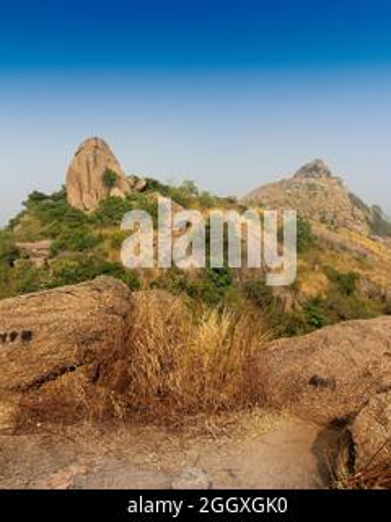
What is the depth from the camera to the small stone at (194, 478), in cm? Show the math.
Edge pixels: (172, 483), (212, 483)
Real span across the view ≈ 27.1 cm
Span in the image = 212 − 172 = 40 px
Focal length ≈ 480 px
Distance = focal length × real span / span in the image = 480 × 27.1 / 40 = 325.2 cm
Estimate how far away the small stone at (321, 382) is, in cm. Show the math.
Edge pixels: (308, 379), (336, 385)
Real span across the view ≈ 29.5 cm
Span in the image = √((336 − 308)² + (385 − 379)²) = 29 px
Distance = focal length × real span / span in the image = 480 × 29.5 / 29 = 488.3 cm
